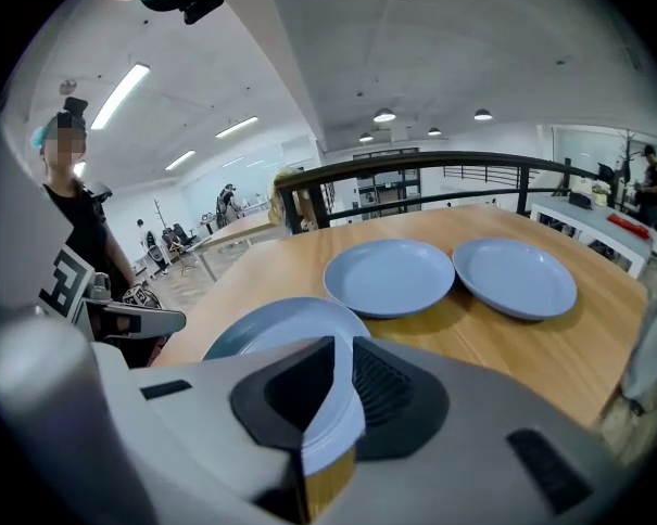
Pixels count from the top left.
### Is point 200,256 located more distant from the camera compared to point 389,144? True or false?
False.

### What's the distance from my viewpoint to point 387,207? Answer in a sentence.
The distance from the camera to point 387,207 is 77cm.

### I need to know which of point 478,180 and point 356,231 is farther from the camera. Answer in a sentence.
Of point 478,180 and point 356,231, the one sitting further away is point 478,180.

